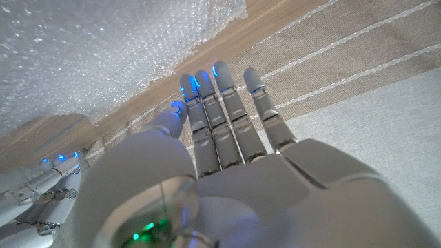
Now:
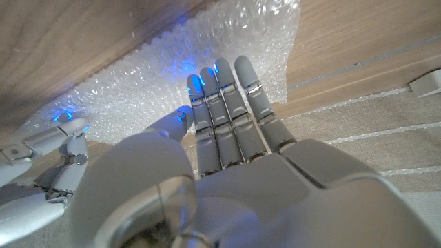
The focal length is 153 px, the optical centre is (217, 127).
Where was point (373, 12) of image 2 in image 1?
out of view
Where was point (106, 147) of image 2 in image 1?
[63, 119]
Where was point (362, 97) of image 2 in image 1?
[332, 0]
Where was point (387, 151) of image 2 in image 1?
[353, 55]
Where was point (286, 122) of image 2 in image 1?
[257, 49]
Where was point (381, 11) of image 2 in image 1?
out of view
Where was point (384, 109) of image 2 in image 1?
[352, 9]
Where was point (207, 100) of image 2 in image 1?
moved
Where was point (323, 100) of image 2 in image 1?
[291, 10]
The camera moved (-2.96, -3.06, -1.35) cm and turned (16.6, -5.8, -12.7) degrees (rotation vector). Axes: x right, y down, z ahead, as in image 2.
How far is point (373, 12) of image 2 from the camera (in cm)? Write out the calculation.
In image 1: out of view, so can't triangulate
Depth by eye ≈ 16.3 cm
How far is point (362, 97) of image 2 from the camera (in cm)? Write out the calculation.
In image 1: (332, 0)
Lens distortion: small, but non-square pixels can throw off triangulation
Depth by eye ≈ 48.6 cm
